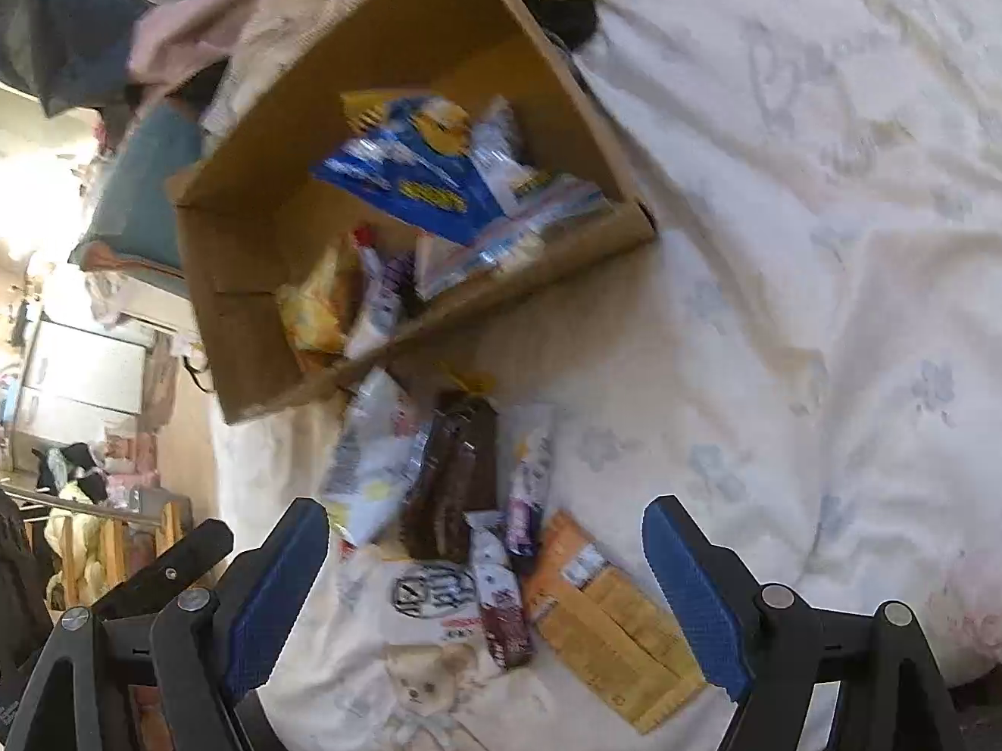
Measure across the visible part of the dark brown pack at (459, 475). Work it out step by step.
Physical size ≈ 9.1 cm
Endpoints: (433, 560), (483, 398)
Size in the image = √((483 - 433)² + (560 - 398)²) = 170 px
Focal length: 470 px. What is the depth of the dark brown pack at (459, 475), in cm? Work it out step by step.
Distance from the camera = focal length × physical size / size in the image = 470 × 9.1 / 170 = 25.2 cm
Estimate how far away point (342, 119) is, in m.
0.290
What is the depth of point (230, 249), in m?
0.323
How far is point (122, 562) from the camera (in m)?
1.197
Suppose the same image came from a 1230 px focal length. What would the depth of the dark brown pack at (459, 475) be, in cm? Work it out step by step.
Distance from the camera = focal length × physical size / size in the image = 1230 × 9.1 / 170 = 65.8 cm
